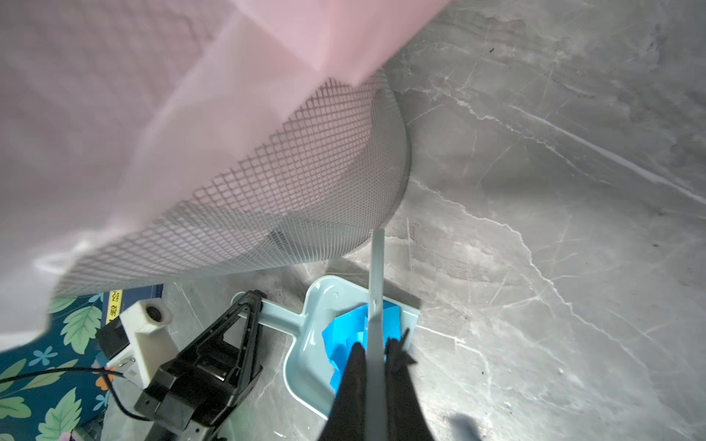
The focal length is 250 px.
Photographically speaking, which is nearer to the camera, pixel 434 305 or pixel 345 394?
pixel 345 394

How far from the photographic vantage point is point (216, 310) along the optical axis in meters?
0.345

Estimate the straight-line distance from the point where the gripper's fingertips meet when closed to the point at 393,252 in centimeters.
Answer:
16.7

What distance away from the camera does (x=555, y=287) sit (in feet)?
0.666

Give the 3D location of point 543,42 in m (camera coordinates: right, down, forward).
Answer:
(0.163, -0.150, 0.231)

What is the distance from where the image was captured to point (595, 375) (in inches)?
7.34

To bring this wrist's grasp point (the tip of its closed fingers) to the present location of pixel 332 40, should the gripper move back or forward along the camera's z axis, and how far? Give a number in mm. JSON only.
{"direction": "back", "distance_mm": 48}

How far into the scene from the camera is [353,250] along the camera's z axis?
0.902ft

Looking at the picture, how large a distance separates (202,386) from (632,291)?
35.5 centimetres

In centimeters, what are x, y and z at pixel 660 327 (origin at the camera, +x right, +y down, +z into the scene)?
(20.9, 7.8, 17.6)

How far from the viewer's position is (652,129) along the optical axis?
0.193 metres

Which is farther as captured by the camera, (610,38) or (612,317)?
(610,38)

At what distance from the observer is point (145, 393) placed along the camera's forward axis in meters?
0.196

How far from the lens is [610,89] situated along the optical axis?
0.677 feet

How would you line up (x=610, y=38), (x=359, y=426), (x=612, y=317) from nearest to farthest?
(x=359, y=426) < (x=612, y=317) < (x=610, y=38)

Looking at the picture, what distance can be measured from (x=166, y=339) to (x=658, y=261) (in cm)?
43.7

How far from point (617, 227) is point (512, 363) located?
13.2cm

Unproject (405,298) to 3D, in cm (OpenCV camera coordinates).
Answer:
(3.7, 8.0, 24.7)

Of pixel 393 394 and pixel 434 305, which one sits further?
pixel 434 305

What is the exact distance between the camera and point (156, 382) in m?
0.202

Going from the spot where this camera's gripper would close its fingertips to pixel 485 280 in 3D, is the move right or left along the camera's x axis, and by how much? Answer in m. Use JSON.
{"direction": "right", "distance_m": 0.106}

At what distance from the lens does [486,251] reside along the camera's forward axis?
225mm

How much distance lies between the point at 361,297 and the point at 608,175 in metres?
0.240

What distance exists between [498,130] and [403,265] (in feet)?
0.503

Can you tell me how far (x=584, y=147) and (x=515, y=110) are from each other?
6.3 cm

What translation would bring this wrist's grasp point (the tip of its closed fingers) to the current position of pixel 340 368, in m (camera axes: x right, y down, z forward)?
(-0.026, 0.089, 0.142)

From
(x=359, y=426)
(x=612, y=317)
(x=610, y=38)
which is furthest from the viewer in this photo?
(x=610, y=38)
